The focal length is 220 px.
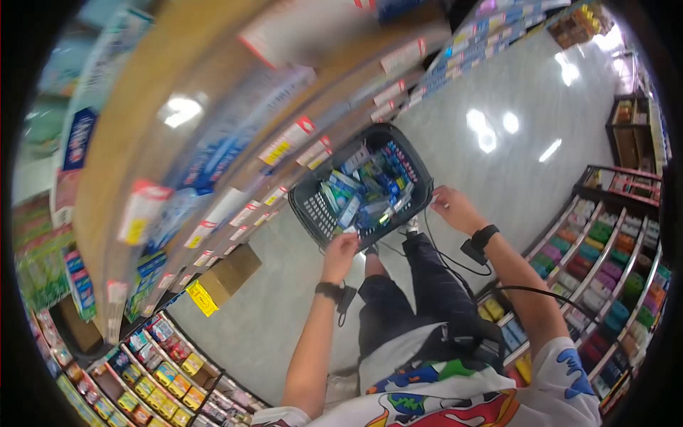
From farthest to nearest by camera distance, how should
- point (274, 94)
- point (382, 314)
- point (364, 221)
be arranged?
1. point (364, 221)
2. point (382, 314)
3. point (274, 94)

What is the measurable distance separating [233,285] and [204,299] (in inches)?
8.51

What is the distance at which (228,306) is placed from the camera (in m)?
1.544

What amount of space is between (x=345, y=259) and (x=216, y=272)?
0.836 meters

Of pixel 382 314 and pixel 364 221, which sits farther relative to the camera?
pixel 364 221

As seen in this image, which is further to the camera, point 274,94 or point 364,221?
point 364,221

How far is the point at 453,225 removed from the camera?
44.3 cm

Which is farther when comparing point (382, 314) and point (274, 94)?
point (382, 314)

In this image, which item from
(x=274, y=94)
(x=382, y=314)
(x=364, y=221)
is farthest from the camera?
(x=364, y=221)

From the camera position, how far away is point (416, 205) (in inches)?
34.82

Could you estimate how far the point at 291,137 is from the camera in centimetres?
30.7

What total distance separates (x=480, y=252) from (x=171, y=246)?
65.7 cm

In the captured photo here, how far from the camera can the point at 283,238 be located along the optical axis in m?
1.375

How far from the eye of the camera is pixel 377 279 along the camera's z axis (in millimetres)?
905

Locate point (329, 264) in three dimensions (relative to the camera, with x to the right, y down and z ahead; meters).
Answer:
(-0.039, 0.112, 0.494)

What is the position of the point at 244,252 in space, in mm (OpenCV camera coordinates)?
(-607, 226, 1202)

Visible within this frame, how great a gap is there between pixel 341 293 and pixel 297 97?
404 millimetres

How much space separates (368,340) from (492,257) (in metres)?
0.399

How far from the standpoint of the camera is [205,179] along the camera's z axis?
270mm

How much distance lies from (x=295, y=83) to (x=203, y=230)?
310 millimetres

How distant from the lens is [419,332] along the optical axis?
454mm

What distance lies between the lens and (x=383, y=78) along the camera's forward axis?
15.18 inches

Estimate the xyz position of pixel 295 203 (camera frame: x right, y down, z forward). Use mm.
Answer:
(-194, -47, 834)
